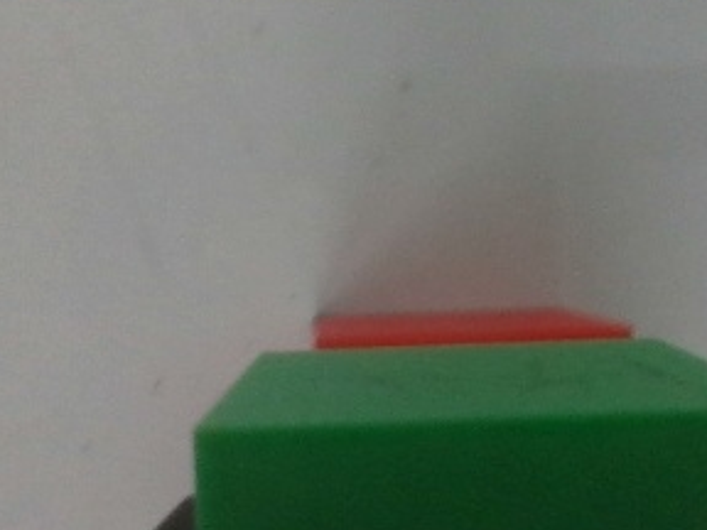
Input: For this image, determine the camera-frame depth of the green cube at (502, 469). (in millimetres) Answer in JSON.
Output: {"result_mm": 97}
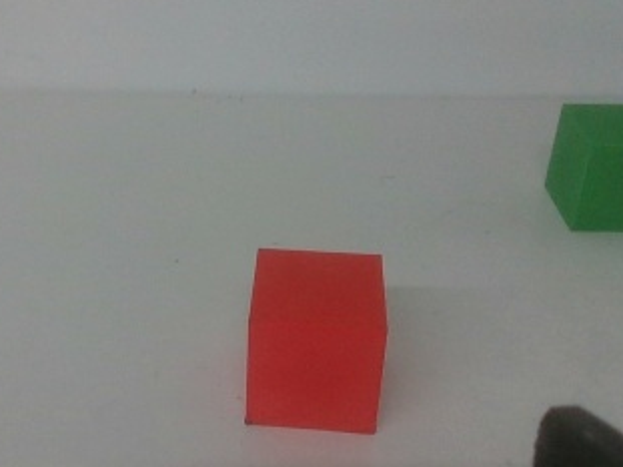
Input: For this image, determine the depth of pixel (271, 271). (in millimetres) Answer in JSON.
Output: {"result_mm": 353}
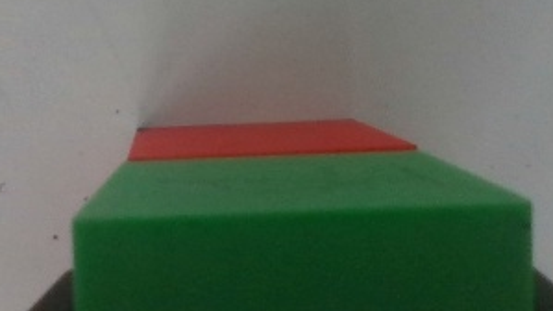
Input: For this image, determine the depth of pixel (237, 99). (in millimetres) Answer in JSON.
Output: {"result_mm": 191}
